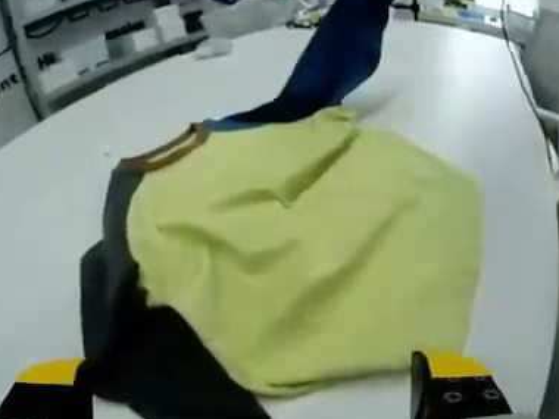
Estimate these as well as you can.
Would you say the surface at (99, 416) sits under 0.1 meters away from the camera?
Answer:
nope
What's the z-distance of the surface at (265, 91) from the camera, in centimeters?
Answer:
about 56.4 centimeters
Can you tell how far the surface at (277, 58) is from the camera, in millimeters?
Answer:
about 791 millimeters
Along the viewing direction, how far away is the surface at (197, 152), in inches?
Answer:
about 15.1 inches
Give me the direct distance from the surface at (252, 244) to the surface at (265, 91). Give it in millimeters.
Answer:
about 410 millimeters
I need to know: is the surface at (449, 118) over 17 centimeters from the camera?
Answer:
yep
